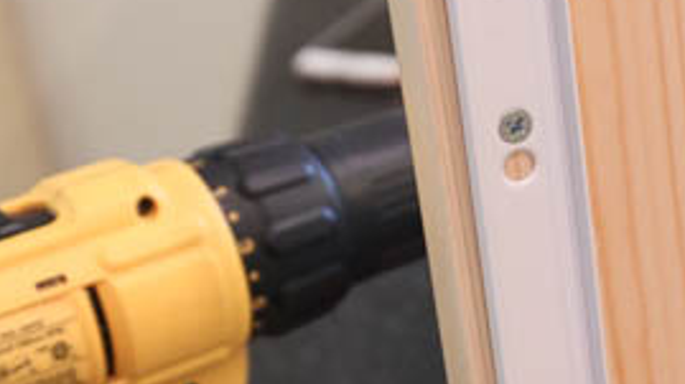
[request] 8cm: is the black drill chuck wider than that? Write 1 for yes and 0 for no.
[reply] 0
[request] The black drill chuck is how far from the camera?
[reply] 60.0cm.
